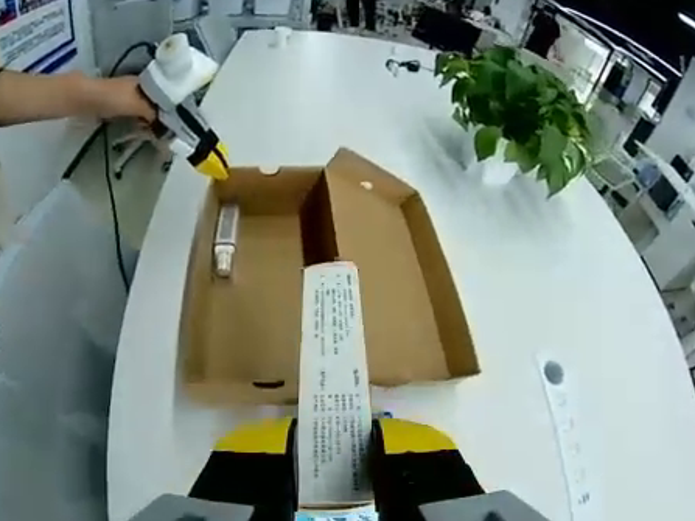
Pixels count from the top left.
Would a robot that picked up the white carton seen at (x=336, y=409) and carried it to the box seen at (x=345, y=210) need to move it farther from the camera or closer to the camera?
farther
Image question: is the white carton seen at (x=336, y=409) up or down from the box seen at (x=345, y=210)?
down
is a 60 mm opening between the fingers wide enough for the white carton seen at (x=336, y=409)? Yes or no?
Yes
